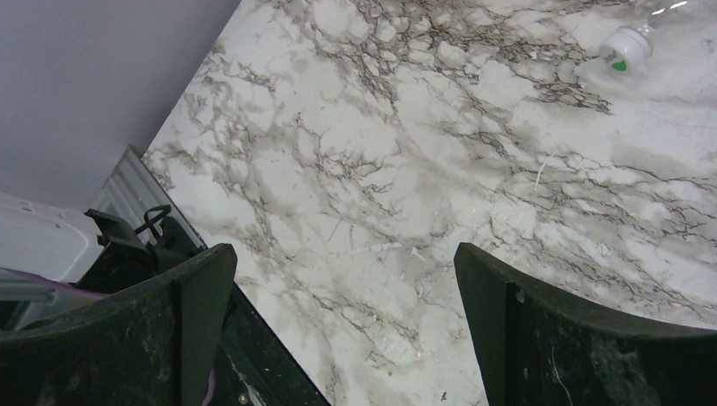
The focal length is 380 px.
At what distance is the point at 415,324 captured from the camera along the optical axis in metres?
0.358

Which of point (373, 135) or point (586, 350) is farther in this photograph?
point (373, 135)

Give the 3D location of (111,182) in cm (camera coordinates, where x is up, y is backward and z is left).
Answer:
(3.6, -66.2, 43.8)

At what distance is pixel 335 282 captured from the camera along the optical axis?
0.409 metres

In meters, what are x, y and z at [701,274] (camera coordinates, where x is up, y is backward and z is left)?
(-0.052, -0.268, -0.249)

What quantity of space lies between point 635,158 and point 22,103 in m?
0.743

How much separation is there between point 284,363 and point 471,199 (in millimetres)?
269

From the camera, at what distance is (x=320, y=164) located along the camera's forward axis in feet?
1.491

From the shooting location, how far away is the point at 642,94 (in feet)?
1.020

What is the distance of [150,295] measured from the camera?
0.092 metres

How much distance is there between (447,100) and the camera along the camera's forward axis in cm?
39.4

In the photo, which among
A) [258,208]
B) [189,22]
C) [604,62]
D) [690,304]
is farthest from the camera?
[189,22]

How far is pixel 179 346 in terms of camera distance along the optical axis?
0.333 ft

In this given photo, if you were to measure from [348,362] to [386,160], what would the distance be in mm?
215

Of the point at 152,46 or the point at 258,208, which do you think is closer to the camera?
the point at 258,208

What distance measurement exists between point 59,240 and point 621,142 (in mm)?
510

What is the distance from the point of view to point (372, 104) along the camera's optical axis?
1.437ft

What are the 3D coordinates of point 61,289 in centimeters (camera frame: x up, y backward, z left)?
(-8.4, -36.2, 28.9)

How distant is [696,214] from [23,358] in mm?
375

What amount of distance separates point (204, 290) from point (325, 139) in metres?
0.356

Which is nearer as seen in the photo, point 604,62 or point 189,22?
point 604,62

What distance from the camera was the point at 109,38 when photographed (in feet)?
1.804

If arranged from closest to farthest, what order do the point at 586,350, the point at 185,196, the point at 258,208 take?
the point at 586,350
the point at 258,208
the point at 185,196
